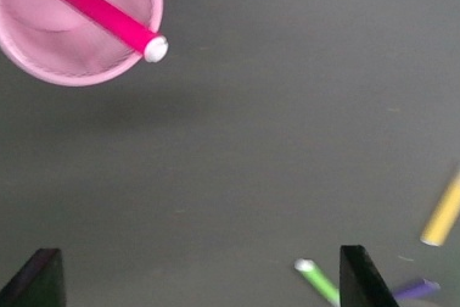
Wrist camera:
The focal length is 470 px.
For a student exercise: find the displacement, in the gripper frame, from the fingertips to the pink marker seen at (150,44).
33 millimeters left, 83 millimeters up and 88 millimeters forward
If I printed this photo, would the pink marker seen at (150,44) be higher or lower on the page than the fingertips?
higher
